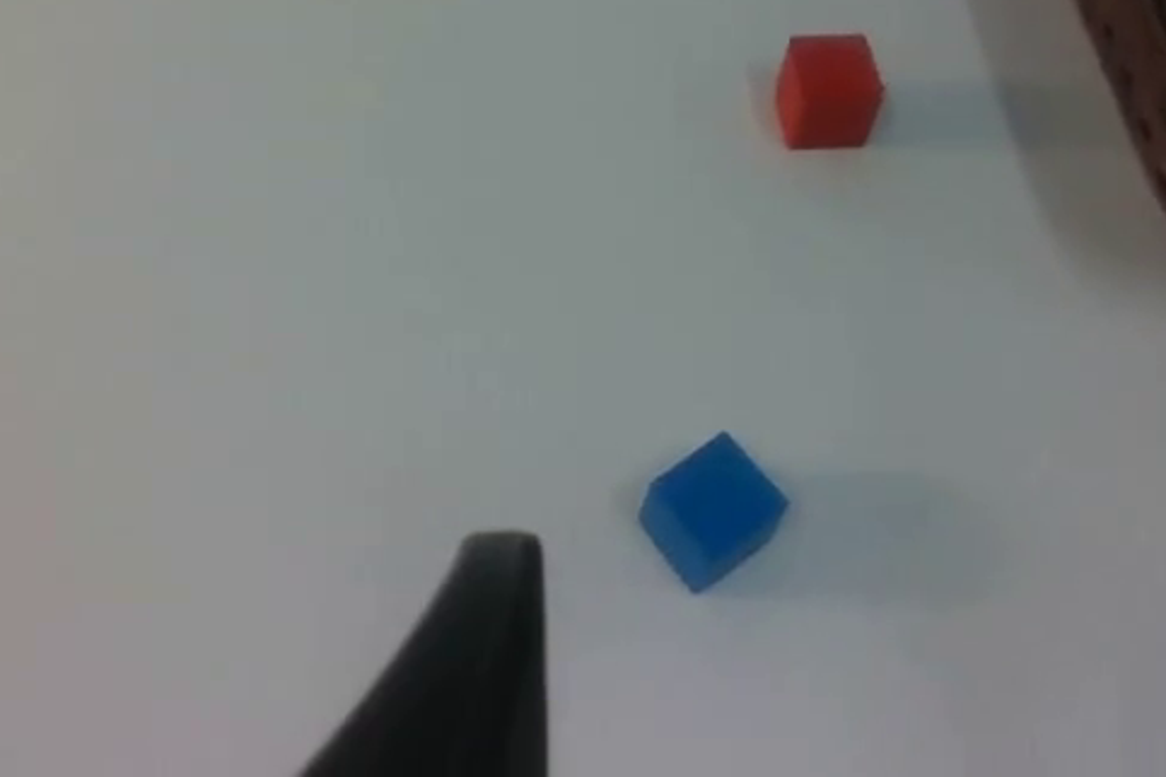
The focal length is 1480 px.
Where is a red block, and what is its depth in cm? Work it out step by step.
Location: (826, 88)
Edges: (826, 38), (831, 146)
Size in pixels = √((831 − 826)² + (146 − 38)²) = 108 px
Real size ≈ 3.8 cm
Distance = focal length × real size / size in pixels = 1480 × 3.8 / 108 = 52.1 cm
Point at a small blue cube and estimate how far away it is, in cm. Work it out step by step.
Location: (713, 510)
Edges: (660, 551), (759, 471)
Size in pixels = √((759 − 660)² + (551 − 471)²) = 127 px
Real size ≈ 3.7 cm
Distance = focal length × real size / size in pixels = 1480 × 3.7 / 127 = 43.1 cm
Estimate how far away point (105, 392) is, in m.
0.449
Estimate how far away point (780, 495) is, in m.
0.418
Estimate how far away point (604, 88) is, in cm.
53.5
